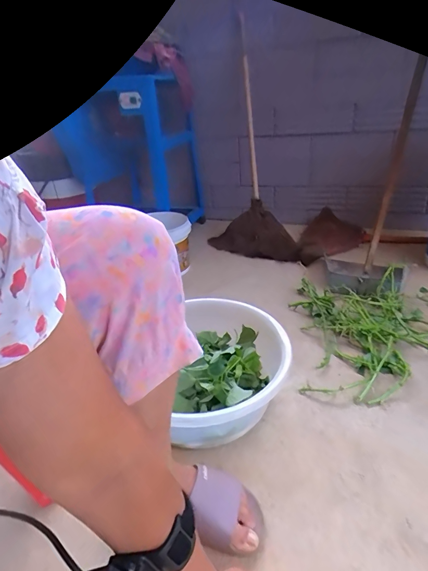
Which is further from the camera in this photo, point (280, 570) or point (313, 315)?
point (313, 315)

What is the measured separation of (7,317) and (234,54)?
1.459m

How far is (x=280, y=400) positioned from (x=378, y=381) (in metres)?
0.202

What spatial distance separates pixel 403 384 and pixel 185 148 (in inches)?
42.69

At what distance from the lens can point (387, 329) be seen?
2.742 ft

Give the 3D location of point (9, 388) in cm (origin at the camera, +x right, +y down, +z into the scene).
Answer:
(-11.7, 5.9, 20.6)

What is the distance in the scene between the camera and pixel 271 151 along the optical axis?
142.2 centimetres

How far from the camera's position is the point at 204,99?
150.4cm

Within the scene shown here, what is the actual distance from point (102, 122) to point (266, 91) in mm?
615

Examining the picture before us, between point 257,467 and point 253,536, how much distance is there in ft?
0.392

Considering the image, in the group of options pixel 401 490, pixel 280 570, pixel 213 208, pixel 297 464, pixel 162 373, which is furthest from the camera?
pixel 213 208

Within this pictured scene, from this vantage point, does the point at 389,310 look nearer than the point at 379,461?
No

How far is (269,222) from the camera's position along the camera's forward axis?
127.0 cm

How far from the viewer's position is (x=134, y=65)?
46.99 inches

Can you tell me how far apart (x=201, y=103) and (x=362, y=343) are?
1.205 meters

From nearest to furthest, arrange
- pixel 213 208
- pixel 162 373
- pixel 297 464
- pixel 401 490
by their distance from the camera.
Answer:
pixel 162 373 → pixel 401 490 → pixel 297 464 → pixel 213 208

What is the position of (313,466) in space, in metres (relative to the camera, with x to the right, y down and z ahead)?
(0.164, 0.298, 0.588)

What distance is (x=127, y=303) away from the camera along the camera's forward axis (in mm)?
312

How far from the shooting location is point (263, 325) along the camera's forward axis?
2.403ft

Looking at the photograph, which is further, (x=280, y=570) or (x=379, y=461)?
(x=379, y=461)

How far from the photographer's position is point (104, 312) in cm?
31.3

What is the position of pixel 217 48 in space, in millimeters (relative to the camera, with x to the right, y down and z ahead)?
(15, -919, 1386)

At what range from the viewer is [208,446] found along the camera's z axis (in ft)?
1.969
